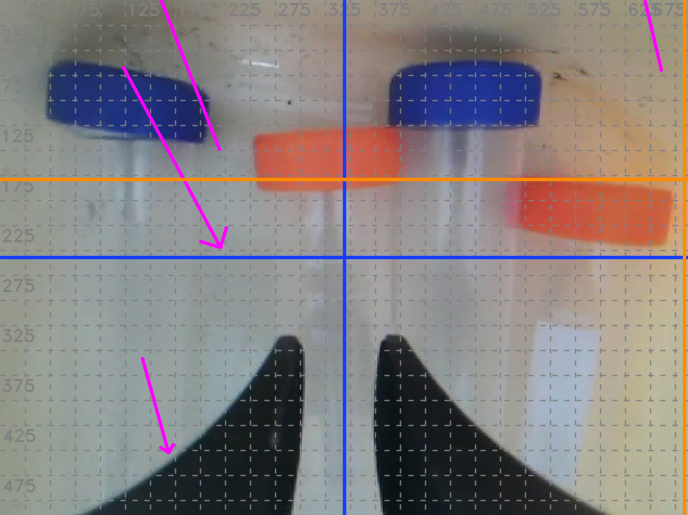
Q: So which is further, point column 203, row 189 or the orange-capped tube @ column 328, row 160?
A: Point column 203, row 189.
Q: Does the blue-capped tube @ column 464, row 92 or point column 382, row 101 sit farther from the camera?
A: Point column 382, row 101.
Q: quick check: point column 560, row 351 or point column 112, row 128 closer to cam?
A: Point column 112, row 128.
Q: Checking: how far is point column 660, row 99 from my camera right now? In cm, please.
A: 11.1 cm.
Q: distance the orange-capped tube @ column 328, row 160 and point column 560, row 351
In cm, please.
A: 8.6 cm.
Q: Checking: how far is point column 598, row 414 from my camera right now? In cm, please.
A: 15.1 cm.
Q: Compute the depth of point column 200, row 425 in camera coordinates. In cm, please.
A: 15.3 cm.
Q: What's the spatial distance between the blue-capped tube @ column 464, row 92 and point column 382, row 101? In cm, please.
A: 3.2 cm.
